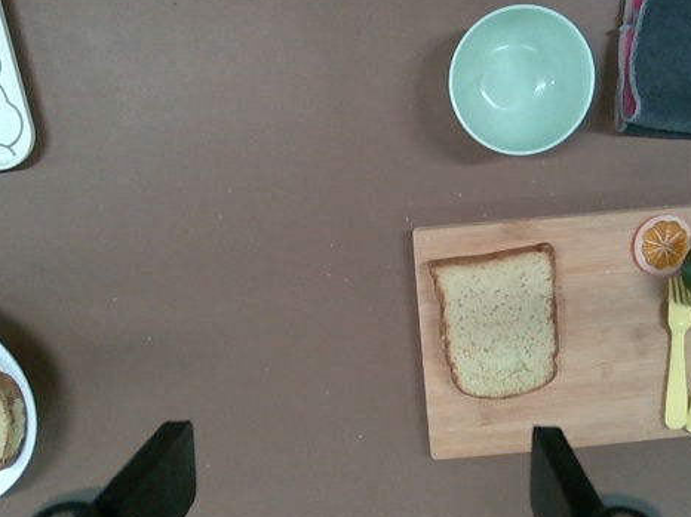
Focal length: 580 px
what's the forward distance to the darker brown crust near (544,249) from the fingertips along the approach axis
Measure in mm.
around 370 mm

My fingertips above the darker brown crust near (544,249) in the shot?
no

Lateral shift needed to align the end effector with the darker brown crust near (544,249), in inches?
right by 5.7 in

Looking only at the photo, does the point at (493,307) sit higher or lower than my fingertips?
higher

